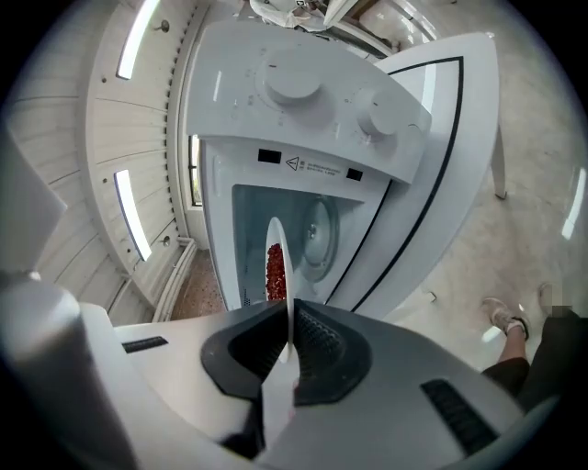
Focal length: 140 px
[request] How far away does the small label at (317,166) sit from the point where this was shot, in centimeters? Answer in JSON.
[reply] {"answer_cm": 15}
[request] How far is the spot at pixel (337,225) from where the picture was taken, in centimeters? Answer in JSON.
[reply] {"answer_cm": 26}
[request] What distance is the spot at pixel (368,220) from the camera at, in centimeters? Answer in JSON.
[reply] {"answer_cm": 21}
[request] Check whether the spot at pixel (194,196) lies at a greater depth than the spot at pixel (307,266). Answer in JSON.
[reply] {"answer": true}
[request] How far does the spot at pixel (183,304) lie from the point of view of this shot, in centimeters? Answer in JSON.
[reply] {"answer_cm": 214}
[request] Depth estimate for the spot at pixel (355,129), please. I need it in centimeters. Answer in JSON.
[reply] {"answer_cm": 10}
